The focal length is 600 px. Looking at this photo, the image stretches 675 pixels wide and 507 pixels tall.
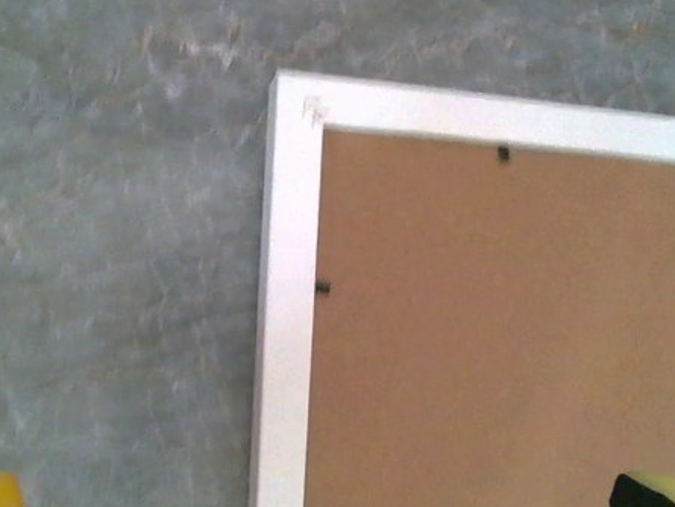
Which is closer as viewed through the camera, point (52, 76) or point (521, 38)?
point (52, 76)

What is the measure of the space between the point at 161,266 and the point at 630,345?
20.7 centimetres

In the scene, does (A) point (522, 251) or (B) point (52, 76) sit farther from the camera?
(A) point (522, 251)

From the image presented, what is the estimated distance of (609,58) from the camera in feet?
0.94

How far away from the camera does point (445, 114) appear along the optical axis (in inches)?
9.91

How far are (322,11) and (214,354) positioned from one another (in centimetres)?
14.8

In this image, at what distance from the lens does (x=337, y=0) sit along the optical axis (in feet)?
0.83

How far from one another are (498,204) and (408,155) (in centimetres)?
4.4

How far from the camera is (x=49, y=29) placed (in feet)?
0.74

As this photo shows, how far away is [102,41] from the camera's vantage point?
0.754 ft

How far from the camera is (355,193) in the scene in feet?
0.79

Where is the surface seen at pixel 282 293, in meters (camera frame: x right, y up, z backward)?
(-0.022, -0.016, -0.234)

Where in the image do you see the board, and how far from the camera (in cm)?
[543, 372], 25.9 cm

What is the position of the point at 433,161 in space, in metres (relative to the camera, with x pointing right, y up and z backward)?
(0.039, 0.037, -0.250)

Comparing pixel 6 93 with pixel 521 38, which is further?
pixel 521 38

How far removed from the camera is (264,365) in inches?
9.13

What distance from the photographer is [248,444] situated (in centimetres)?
24.2

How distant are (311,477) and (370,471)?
24mm
